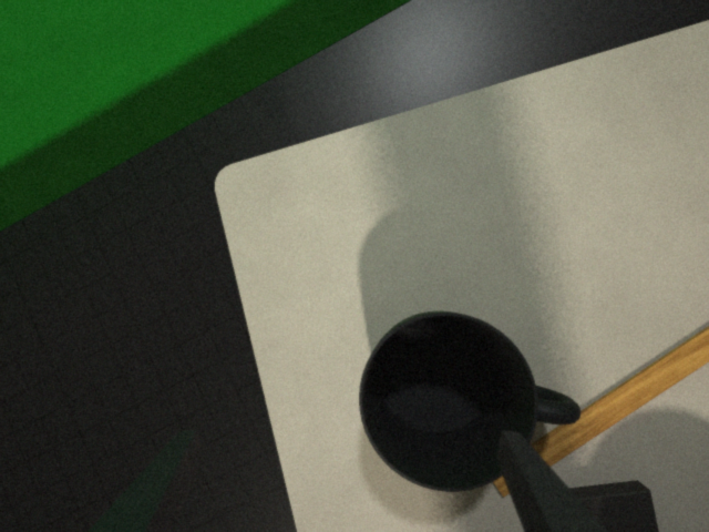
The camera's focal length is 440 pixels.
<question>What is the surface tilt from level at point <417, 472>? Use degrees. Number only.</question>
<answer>89</answer>
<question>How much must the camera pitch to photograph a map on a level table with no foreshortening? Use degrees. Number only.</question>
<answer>7</answer>
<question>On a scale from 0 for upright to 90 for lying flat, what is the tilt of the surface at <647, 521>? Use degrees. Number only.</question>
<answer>90</answer>
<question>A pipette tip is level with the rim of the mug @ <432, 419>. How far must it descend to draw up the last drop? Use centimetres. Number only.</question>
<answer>6.8</answer>
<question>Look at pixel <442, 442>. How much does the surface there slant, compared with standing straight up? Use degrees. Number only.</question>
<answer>4</answer>
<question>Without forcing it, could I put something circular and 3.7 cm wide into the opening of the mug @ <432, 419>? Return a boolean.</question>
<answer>True</answer>
